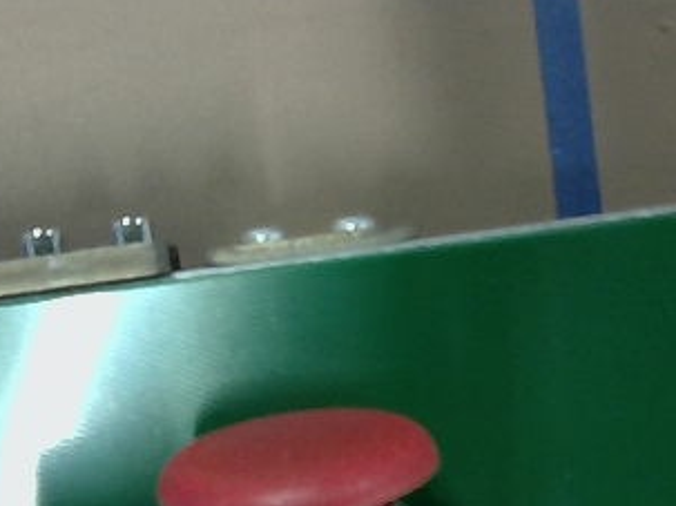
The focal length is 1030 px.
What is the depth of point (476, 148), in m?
0.230
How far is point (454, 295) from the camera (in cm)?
16.5
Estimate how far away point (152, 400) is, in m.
0.167
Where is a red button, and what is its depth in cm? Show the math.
Pixel: (308, 466)
Edge pixels: (158, 494), (437, 457)
Apparent size = √((437 - 158)² + (494 - 457)²) = 281 px
True size ≈ 4.0 cm
Depth = focal length × true size / apparent size = 1030 × 4.0 / 281 = 14.7 cm
